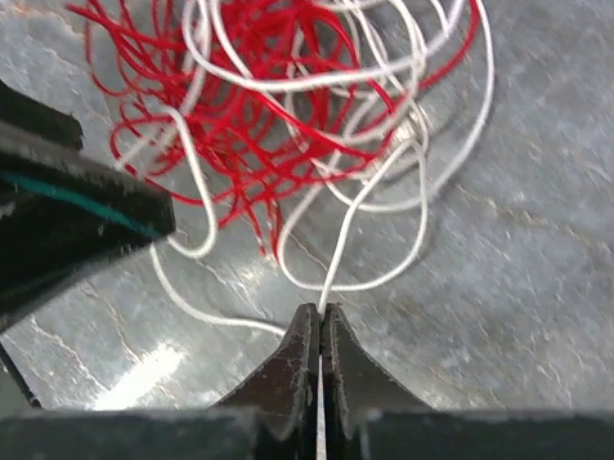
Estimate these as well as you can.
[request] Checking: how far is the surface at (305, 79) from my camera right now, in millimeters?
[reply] 167 mm
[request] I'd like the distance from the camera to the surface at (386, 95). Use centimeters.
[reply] 17.0 cm
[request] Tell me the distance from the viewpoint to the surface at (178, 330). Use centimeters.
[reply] 21.2 cm
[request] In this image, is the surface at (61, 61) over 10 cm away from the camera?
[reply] Yes
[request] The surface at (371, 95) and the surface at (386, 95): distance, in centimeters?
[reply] 0.7 cm
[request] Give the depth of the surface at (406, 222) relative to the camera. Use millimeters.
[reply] 175 mm
